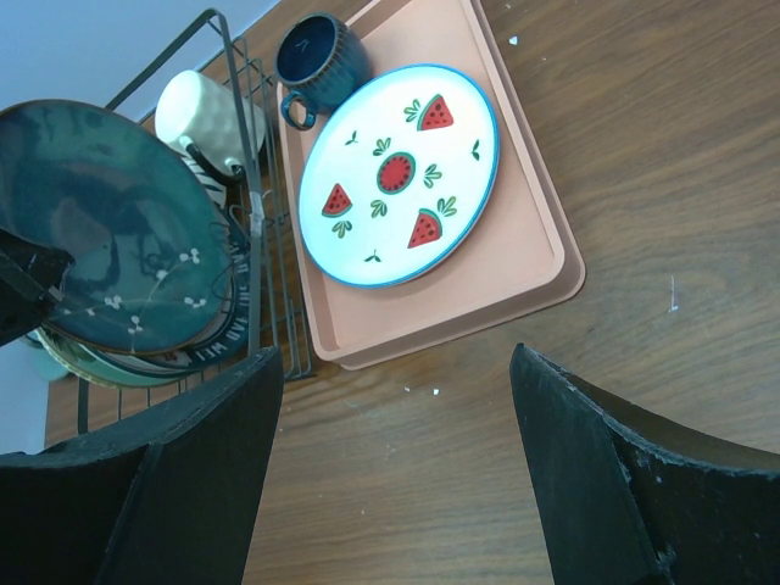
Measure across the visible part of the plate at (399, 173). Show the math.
Physical size ≈ 20.2 cm
Opposite edges: (331, 277), (464, 77)
Size in pixels = √((464 − 331)² + (277 − 77)²) = 240 px
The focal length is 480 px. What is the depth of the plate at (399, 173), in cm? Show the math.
Distance = focal length × physical size / size in pixels = 480 × 20.2 / 240 = 40.4 cm
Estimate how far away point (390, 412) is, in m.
0.411
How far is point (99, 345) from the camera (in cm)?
35.0
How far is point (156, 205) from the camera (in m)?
0.416
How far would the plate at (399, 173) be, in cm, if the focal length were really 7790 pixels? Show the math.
Distance = focal length × physical size / size in pixels = 7790 × 20.2 / 240 = 655.7 cm
